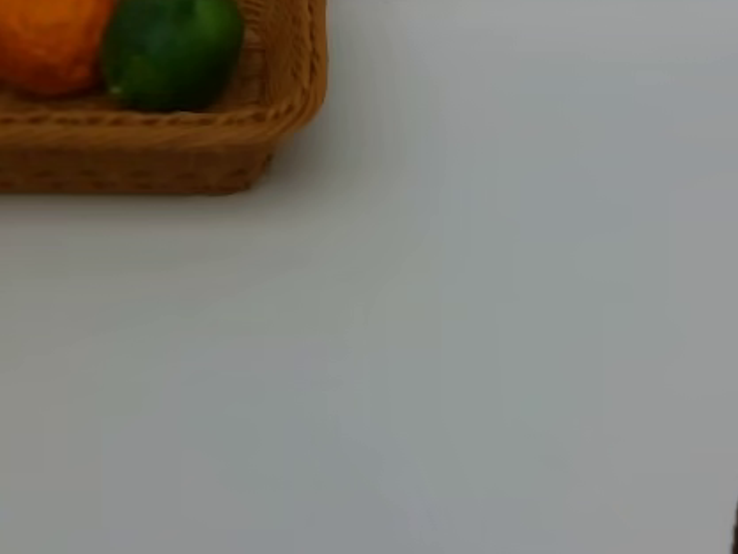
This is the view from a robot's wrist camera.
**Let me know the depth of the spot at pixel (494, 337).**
I'd say 49.0cm.

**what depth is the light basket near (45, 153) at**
It's roughly 50.2cm from the lens.

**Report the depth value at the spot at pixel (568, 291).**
Close to 51.1cm.

